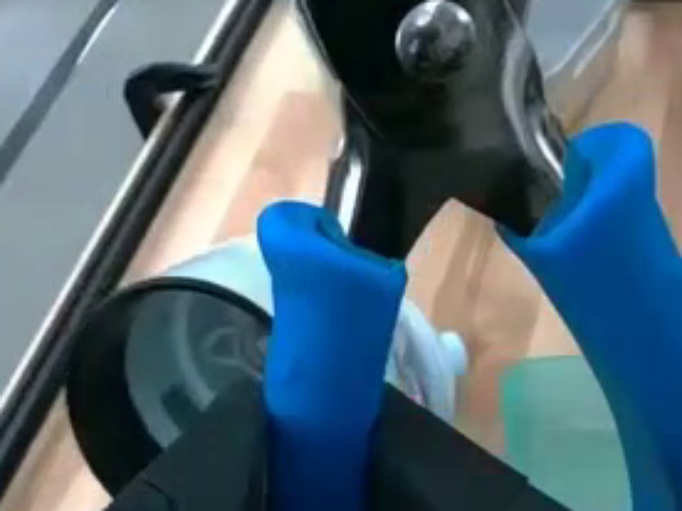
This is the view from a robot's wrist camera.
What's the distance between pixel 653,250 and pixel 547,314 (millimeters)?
390mm
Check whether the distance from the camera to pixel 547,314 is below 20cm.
no
